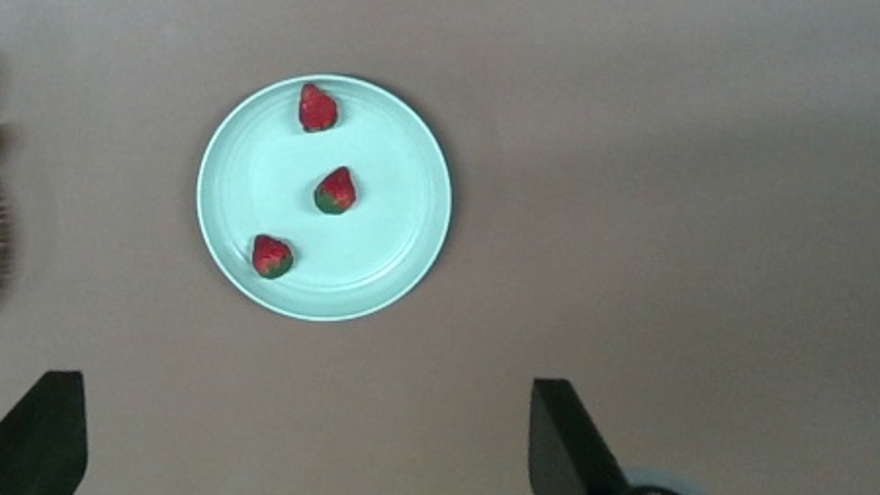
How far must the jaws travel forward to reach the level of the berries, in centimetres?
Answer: 42.2 cm
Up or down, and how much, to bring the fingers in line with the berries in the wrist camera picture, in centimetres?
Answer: Up 4.6 cm
